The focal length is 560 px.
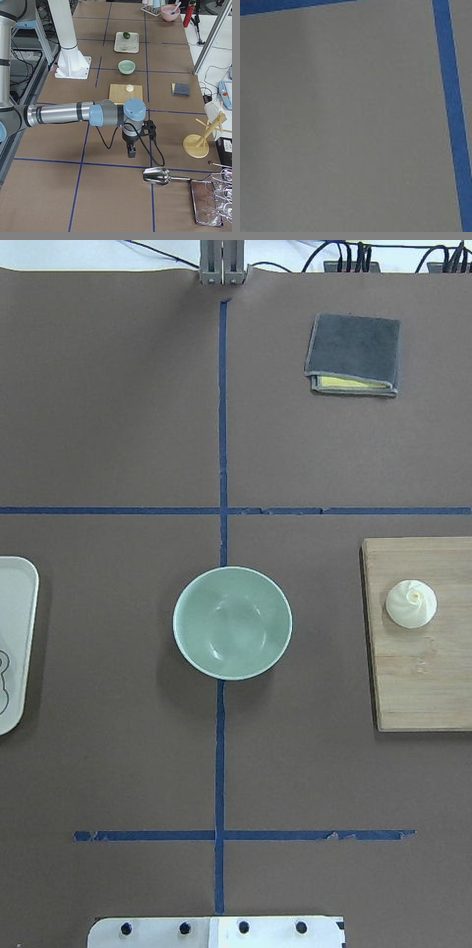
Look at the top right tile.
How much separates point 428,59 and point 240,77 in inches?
4.54

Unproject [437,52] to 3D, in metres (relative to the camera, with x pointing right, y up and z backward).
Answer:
(0.050, 0.039, -0.340)

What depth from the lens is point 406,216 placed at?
1.112 feet

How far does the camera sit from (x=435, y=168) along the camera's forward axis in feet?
1.111

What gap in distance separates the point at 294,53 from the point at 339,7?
3.9cm

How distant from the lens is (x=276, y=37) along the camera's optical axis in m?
0.347

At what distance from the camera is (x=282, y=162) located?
345 millimetres

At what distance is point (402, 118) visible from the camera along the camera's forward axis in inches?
13.41

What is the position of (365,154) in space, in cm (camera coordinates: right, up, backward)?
(0.6, -2.4, -34.2)

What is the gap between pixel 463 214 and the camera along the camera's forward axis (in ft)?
1.105

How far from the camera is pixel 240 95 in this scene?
348 mm

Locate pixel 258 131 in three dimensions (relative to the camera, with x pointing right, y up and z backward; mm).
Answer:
(-59, -10, -346)

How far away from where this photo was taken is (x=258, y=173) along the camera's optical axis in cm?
34.6

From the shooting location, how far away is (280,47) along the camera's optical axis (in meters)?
0.347
